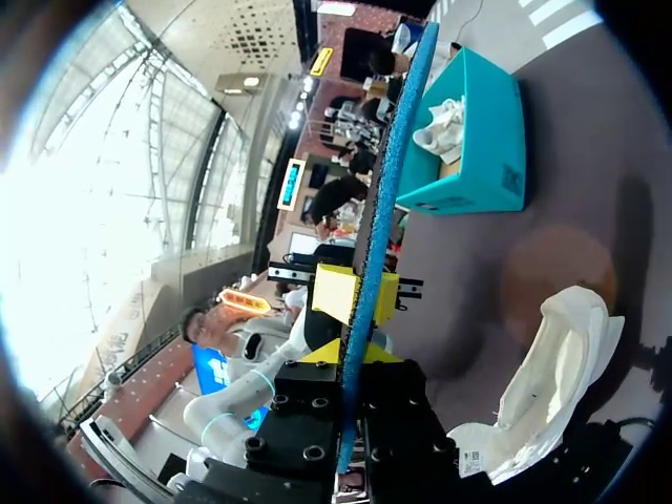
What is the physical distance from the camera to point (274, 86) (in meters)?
4.838

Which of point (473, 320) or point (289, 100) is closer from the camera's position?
point (473, 320)

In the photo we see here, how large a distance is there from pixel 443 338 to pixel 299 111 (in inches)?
295.18

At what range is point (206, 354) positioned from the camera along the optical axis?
1.156 m

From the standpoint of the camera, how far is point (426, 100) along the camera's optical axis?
44.5cm

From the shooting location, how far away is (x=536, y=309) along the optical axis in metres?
0.221

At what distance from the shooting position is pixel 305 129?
6065 mm

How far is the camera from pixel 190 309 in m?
0.874

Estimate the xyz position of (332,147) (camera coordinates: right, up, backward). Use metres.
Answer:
(-0.584, 3.473, -6.308)

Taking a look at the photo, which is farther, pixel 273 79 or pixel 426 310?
pixel 273 79

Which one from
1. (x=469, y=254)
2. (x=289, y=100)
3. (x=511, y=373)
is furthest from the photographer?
(x=289, y=100)

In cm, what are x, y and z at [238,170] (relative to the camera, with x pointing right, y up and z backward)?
(-347.7, 272.4, -585.2)

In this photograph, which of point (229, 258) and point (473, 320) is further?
point (229, 258)

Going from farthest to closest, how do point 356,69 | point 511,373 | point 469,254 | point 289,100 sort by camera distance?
1. point 289,100
2. point 356,69
3. point 469,254
4. point 511,373

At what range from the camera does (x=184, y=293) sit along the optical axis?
4669 millimetres

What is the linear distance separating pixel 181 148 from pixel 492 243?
6.683 m

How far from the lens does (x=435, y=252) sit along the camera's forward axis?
57.5cm

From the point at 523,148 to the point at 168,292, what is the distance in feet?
20.886

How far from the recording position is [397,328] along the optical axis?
2.383ft

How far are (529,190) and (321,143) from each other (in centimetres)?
710.4

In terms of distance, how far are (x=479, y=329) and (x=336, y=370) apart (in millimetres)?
358

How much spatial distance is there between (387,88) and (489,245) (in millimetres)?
4994

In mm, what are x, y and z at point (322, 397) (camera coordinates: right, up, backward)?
(-10, -51, -69)
